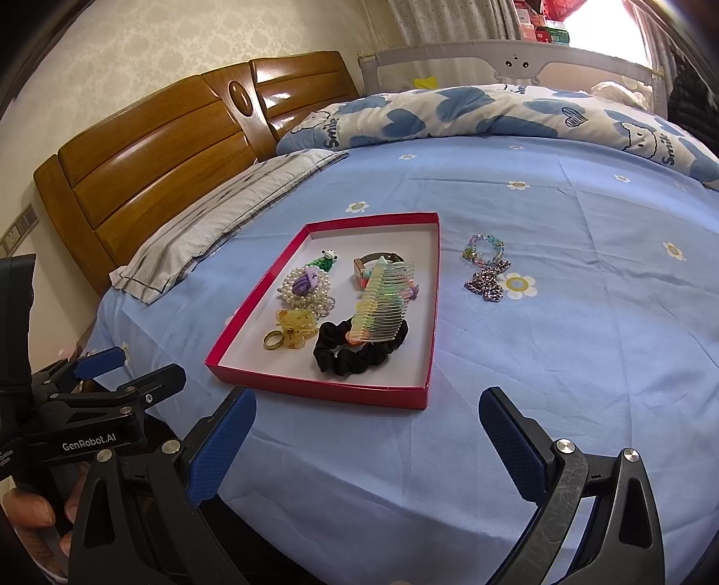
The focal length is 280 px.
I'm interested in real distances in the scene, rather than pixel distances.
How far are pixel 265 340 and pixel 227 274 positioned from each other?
0.226 meters

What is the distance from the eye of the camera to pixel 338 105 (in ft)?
3.122

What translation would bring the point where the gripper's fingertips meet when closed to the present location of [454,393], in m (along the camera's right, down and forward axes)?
(0.067, 0.027, 0.068)

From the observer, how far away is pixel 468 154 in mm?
617

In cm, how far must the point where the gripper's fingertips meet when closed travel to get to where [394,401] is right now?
7.2

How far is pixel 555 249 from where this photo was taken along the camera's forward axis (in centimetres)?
29.3

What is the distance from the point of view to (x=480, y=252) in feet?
1.066

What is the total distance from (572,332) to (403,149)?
2.476 feet

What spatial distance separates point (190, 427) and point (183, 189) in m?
0.890

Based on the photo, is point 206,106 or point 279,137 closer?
point 206,106

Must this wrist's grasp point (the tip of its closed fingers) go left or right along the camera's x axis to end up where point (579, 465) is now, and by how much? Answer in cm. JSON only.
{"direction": "right", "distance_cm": 6.1}

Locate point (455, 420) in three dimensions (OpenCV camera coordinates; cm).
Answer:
(6.4, 7.9, 18.0)

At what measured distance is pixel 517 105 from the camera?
61.2 cm

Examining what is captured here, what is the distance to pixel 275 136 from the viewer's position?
1.036 meters

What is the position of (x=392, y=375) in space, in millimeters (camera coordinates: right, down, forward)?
(22, 54, 223)

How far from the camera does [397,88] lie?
1.351m

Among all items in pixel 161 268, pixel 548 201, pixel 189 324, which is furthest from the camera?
pixel 161 268

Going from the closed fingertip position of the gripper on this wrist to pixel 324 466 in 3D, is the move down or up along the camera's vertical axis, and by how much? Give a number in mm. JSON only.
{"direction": "down", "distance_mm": 75}

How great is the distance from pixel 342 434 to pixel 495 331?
0.160 metres

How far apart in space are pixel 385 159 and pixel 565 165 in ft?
1.627

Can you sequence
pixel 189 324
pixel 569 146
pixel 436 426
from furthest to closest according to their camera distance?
pixel 569 146 → pixel 189 324 → pixel 436 426

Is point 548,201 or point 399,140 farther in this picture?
point 399,140

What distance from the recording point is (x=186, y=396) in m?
0.259

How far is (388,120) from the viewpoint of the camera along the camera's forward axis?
794 millimetres

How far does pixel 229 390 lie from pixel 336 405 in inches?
4.68

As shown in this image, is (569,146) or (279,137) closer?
(569,146)

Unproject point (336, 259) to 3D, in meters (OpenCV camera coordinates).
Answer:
(-0.040, -0.069, 0.378)
